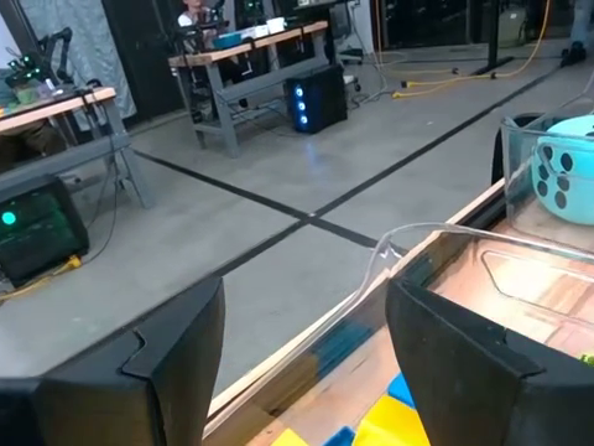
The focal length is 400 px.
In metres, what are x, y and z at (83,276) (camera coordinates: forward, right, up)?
(2.240, -1.238, -0.312)

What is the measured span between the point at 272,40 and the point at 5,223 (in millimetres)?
2446

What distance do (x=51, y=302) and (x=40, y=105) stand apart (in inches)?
46.74

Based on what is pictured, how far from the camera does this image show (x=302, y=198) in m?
2.592

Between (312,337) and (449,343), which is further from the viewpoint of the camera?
(312,337)

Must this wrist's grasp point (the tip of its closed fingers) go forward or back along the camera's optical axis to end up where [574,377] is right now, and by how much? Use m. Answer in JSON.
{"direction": "back", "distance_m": 0.051}

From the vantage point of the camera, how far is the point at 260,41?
333.7 centimetres

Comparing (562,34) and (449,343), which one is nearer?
(449,343)

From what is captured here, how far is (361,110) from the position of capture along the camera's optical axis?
13.182 feet

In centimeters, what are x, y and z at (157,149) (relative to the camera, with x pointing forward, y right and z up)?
(432.0, -153.2, 80.8)

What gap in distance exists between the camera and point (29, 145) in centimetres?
280.4

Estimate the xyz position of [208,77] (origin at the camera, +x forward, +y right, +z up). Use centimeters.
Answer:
(330.1, -74.0, 120.9)

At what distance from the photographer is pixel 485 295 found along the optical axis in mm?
336

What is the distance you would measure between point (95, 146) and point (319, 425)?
9.217ft

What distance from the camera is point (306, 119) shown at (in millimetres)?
3672

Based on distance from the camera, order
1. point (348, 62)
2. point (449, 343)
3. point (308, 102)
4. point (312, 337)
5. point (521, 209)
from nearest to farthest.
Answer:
point (449, 343)
point (312, 337)
point (521, 209)
point (308, 102)
point (348, 62)

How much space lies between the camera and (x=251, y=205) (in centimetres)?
266.3

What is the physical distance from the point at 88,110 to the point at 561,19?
4.448m

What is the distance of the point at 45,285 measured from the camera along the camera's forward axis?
2.230 m

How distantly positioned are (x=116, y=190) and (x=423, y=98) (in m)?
2.986

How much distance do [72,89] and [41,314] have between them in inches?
55.77

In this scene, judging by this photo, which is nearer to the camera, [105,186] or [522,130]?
[522,130]

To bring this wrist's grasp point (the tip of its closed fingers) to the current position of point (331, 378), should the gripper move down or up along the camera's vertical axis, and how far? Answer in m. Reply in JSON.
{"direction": "down", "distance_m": 0.091}

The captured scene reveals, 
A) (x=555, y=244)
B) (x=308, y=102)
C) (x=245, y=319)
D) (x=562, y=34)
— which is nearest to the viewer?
(x=555, y=244)

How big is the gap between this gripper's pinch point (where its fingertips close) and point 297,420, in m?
0.188

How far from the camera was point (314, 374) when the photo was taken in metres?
0.285

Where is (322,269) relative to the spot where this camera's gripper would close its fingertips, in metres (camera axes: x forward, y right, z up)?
(1.793, 0.113, -0.199)
